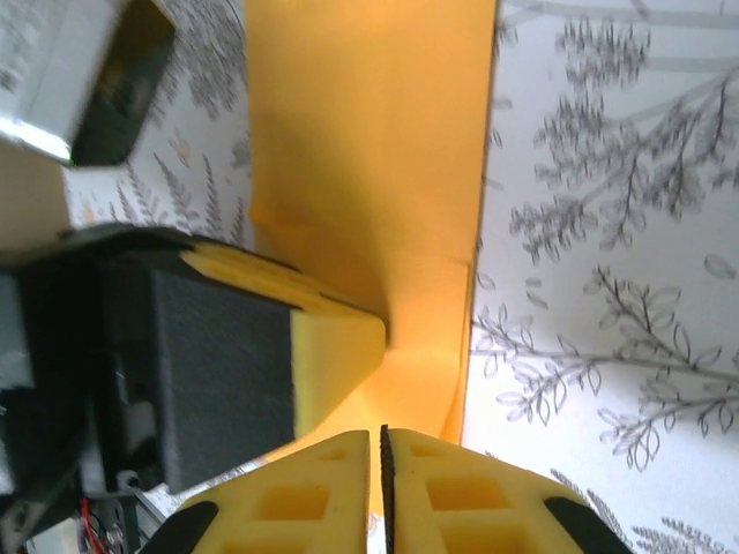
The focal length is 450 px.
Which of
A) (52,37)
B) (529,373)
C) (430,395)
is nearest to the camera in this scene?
(52,37)

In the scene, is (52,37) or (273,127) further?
(273,127)

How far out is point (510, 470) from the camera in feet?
0.23

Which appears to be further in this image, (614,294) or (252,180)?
(252,180)

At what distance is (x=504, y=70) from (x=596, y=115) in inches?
0.96

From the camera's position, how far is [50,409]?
9.7 centimetres

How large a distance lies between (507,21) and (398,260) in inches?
2.67

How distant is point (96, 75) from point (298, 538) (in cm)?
10.3

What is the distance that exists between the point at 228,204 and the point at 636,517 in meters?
0.17

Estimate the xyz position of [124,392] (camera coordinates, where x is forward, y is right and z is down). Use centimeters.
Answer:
(11.2, -6.2, 2.9)

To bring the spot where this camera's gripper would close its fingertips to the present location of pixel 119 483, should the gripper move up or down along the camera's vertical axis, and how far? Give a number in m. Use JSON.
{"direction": "down", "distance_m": 0.020}

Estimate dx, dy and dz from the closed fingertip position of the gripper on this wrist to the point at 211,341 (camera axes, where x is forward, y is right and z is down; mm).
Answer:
(14, -40, -20)

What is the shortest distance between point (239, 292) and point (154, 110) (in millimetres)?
146

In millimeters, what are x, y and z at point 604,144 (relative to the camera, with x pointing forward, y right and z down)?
(97, 50, -29)

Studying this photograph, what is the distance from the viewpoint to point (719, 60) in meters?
0.08

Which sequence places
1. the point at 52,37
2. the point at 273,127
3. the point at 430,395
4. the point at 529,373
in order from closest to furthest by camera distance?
the point at 52,37, the point at 529,373, the point at 430,395, the point at 273,127

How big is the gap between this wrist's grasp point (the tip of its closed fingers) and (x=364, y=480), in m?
0.03

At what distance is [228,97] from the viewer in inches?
6.79

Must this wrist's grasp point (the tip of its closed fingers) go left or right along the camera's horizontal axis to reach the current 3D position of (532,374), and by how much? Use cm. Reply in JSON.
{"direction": "right", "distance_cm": 4.1}

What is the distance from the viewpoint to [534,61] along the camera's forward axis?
0.10 meters

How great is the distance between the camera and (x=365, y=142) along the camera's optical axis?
0.447 feet

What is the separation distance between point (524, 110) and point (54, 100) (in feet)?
0.35

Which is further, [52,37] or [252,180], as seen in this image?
[252,180]

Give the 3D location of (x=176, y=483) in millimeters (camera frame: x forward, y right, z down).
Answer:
(114, -50, 52)

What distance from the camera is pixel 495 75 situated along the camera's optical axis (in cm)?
10.8

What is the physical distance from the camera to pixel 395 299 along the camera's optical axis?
5.54 inches

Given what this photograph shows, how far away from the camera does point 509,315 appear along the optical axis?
0.12 metres
